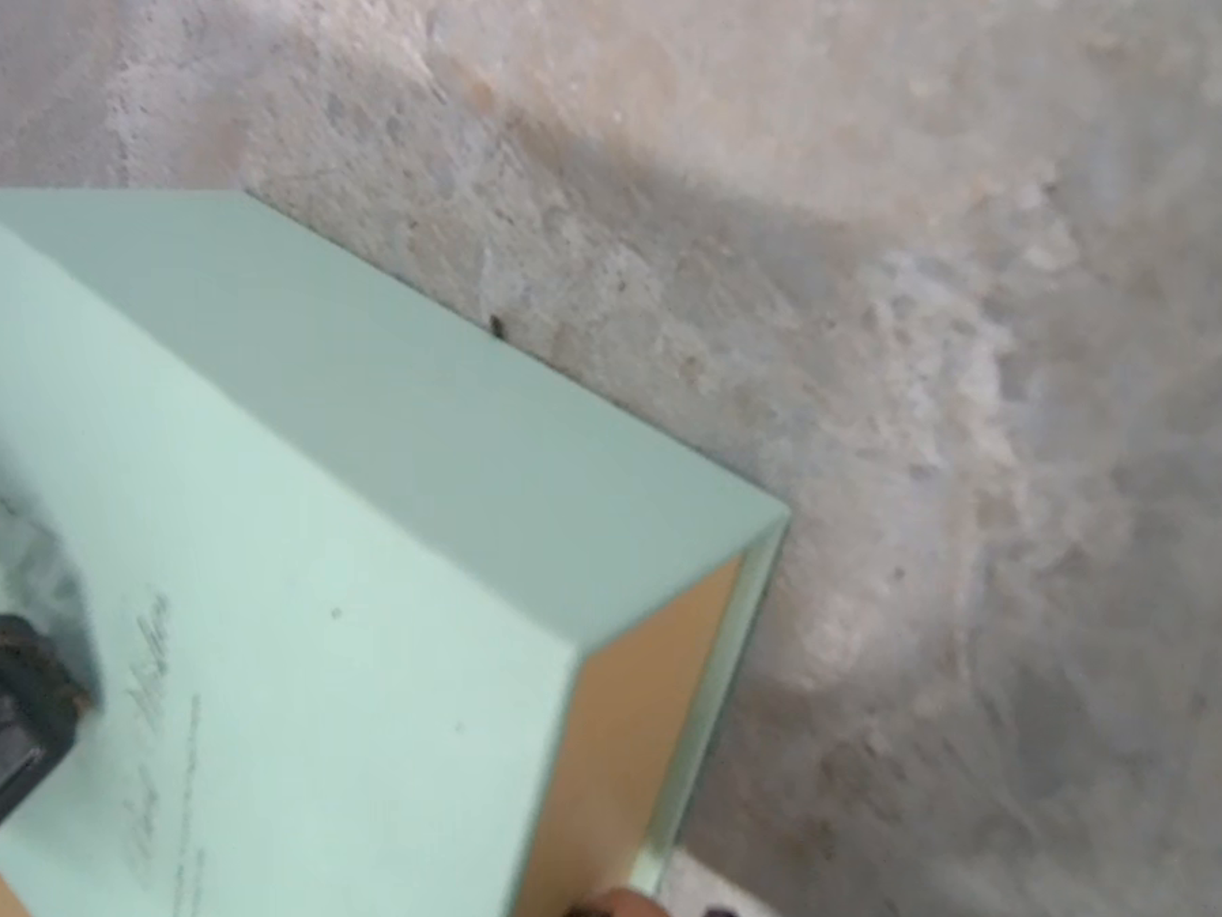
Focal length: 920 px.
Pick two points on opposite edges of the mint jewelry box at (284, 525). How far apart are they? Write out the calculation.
True size ≈ 9.6 cm
Endpoints: (29, 912), (432, 302)
Size in the image = sqrt((432 - 29)^2 + (912 - 302)^2) = 731 px
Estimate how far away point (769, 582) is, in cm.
9.4
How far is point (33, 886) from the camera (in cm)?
12.5
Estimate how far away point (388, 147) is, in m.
0.115
